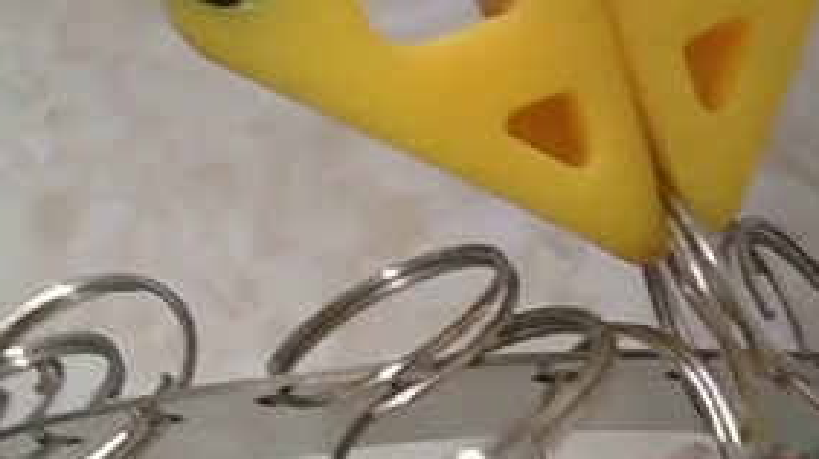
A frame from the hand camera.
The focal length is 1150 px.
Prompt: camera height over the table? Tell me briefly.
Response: The camera is at 311 mm.

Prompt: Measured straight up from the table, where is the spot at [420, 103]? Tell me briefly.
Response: It's 259 mm up.

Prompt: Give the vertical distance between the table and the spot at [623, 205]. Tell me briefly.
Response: It's 251 mm up.

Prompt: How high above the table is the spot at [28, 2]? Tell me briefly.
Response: It's 0 mm up.

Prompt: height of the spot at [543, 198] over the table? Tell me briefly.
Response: It's 252 mm up.

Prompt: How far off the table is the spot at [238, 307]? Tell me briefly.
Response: It's 0 mm up.

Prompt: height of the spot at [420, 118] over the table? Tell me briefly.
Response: It's 258 mm up.

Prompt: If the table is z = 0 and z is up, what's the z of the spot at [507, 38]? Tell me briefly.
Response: It's 262 mm up.

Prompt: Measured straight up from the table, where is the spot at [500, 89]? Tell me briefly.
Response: It's 259 mm up.

